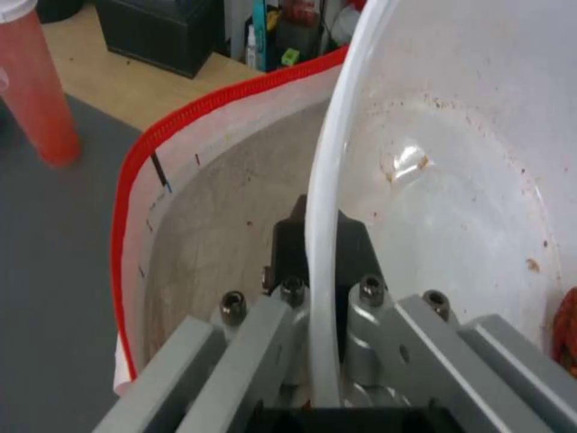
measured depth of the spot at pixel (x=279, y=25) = 110.1 centimeters.
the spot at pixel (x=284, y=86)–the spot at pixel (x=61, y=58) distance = 67.5 centimeters.
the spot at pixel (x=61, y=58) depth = 60.4 centimeters.
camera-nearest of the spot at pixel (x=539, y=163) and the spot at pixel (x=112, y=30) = The spot at pixel (x=539, y=163).
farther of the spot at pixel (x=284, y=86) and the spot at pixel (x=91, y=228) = The spot at pixel (x=91, y=228).
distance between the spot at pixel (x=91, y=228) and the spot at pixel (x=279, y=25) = 91.2 centimeters.
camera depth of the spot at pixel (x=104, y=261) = 39.3 centimeters.
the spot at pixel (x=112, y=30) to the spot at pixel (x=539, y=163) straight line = 72.5 centimeters.
